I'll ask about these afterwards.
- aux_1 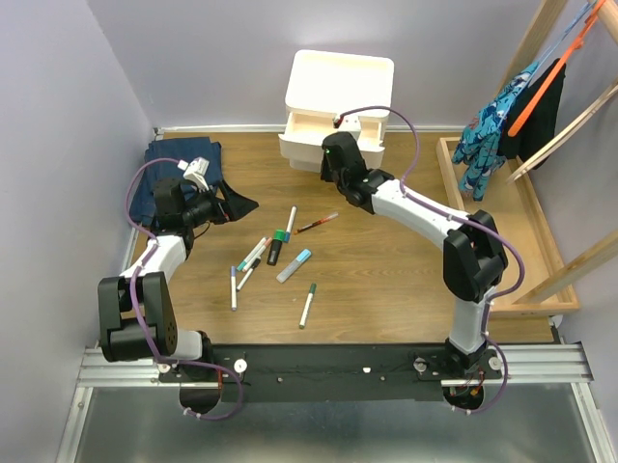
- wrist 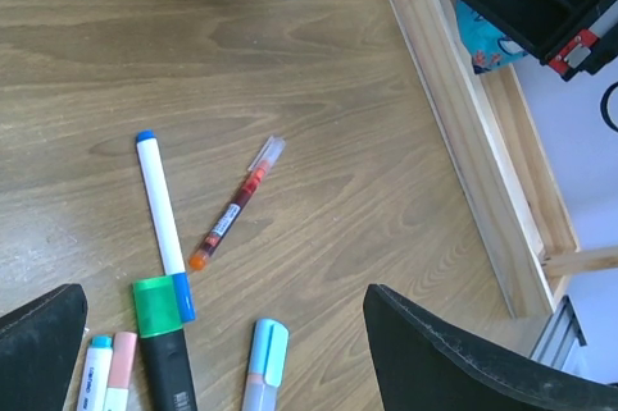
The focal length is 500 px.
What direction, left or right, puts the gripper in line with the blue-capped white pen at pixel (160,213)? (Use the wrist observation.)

Left

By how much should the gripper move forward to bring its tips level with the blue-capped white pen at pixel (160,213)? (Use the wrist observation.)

Approximately 0.129 m

